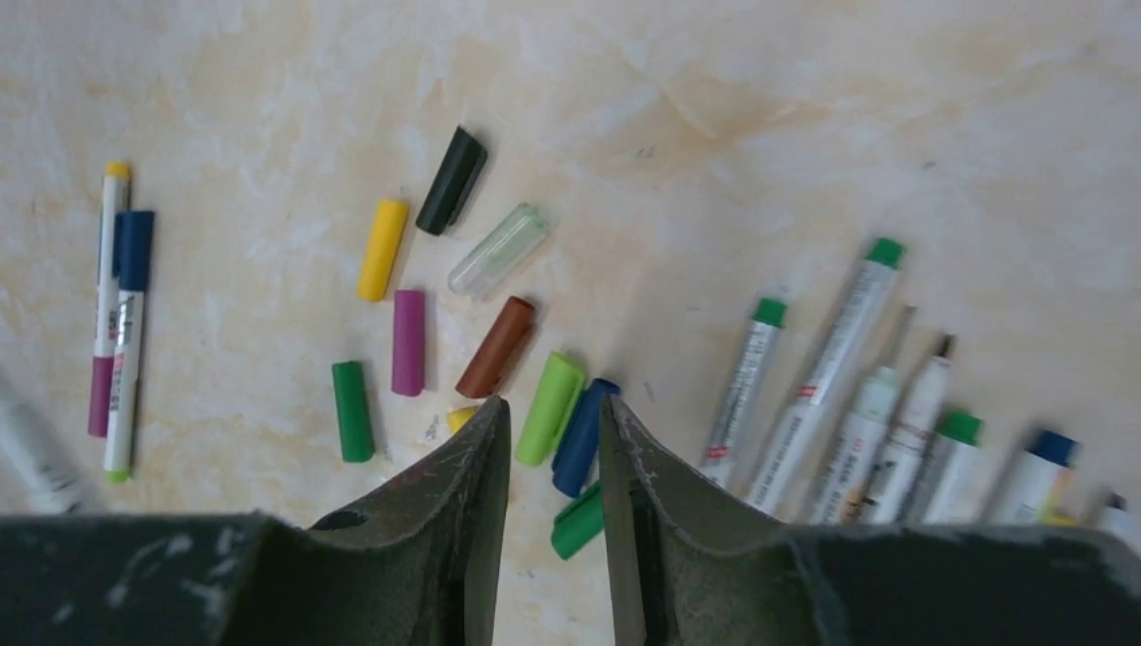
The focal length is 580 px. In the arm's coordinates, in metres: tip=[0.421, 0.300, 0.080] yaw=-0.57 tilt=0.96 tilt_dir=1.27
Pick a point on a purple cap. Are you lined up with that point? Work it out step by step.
Purple cap: pixel (409, 296)
Spot straight below the gripper: (620, 392)
Offset right in the image: about -0.083 m
Offset up in the image: about 0.036 m
Image right, in the arm's axes = (cos(yaw), sin(yaw)) = (cos(-0.57), sin(-0.57)) = (0.842, -0.540)
Image up, in the arm's axes = (-sin(yaw), cos(yaw)) = (0.540, 0.842)
Move = offset right * image right + offset up * image up = -0.083 * (0.842, -0.540) + 0.036 * (0.540, 0.842) = (-0.050, 0.075) m
Target = tip + move = (0.421, 0.300) + (-0.050, 0.075) = (0.371, 0.375) m
Distance to move = sqrt((-0.050)^2 + 0.075^2) = 0.090 m
Lined up (within 0.02 m)? 0.090 >= 0.02, so no
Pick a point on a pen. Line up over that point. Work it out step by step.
Pen: pixel (136, 232)
Spot straight below the gripper: (620, 392)
Offset right in the image: about -0.247 m
Offset up in the image: about 0.074 m
Image right, in the arm's axes = (cos(yaw), sin(yaw)) = (cos(-0.57), sin(-0.57)) = (0.842, -0.540)
Image up, in the arm's axes = (-sin(yaw), cos(yaw)) = (0.540, 0.842)
Move = offset right * image right + offset up * image up = -0.247 * (0.842, -0.540) + 0.074 * (0.540, 0.842) = (-0.168, 0.196) m
Target = tip + move = (0.421, 0.300) + (-0.168, 0.196) = (0.253, 0.496) m
Distance to move = sqrt((-0.168)^2 + 0.196^2) = 0.258 m
Lined up to begin with (within 0.02 m)? 0.258 >= 0.02, so no
